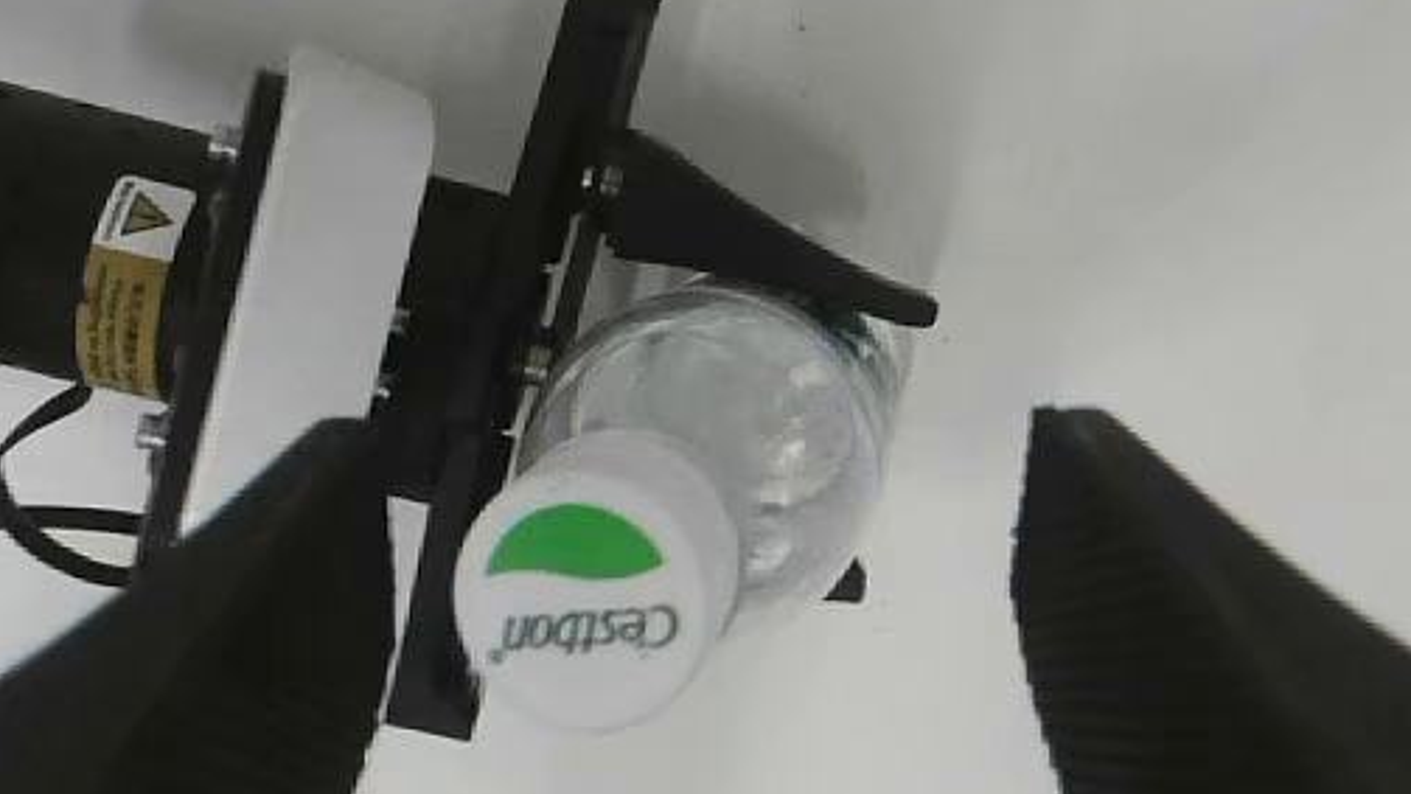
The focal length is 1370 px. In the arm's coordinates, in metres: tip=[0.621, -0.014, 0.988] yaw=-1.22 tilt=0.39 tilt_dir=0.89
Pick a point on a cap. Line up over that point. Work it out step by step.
Cap: pixel (596, 584)
Where the gripper would land: (853, 281)
Error right in the image ≈ -0.018 m
Error up in the image ≈ -0.016 m
Image right, in the arm's axes = (cos(yaw), sin(yaw)) = (cos(-1.22), sin(-1.22)) = (0.344, -0.939)
Image up, in the arm's axes = (-sin(yaw), cos(yaw)) = (0.939, 0.344)
Move = error right × image right + error up × image up = -0.018 × (0.344, -0.939) + (-0.016) × (0.939, 0.344) = (-0.021, 0.011) m
Goal = tip + move = (0.621, -0.014) + (-0.021, 0.011) = (0.600, -0.003) m
Distance to move = √((-0.021)² + 0.011²) = 0.024 m
Lined up to begin with (within 0.02 m)? 0.024 ≥ 0.02, so no
